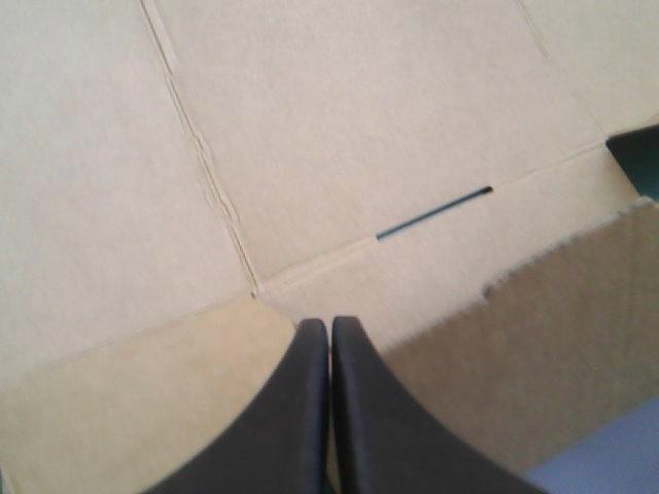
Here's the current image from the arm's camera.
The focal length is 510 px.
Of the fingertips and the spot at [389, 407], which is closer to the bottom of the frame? the spot at [389, 407]
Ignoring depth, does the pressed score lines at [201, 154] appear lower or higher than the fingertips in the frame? higher
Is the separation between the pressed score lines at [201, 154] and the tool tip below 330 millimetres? yes
